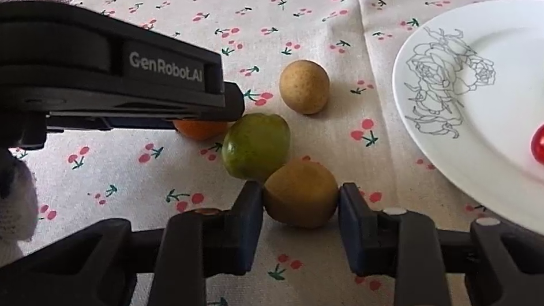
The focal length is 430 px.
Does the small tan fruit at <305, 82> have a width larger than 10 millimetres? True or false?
True
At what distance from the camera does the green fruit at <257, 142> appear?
The estimated depth of the green fruit at <257, 142> from the camera is 184 millimetres.
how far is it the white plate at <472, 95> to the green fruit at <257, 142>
The white plate at <472, 95> and the green fruit at <257, 142> sit about 113 millimetres from each other.
